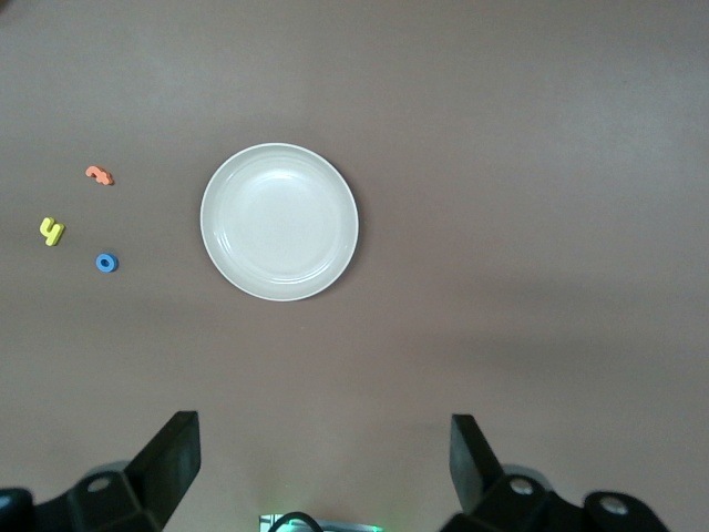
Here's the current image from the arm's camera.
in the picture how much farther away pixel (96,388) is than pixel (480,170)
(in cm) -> about 9.7 centimetres
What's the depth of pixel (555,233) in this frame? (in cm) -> about 54.8 centimetres
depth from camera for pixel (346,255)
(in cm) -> about 54.7 centimetres
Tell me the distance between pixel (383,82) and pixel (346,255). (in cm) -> about 21.5 centimetres
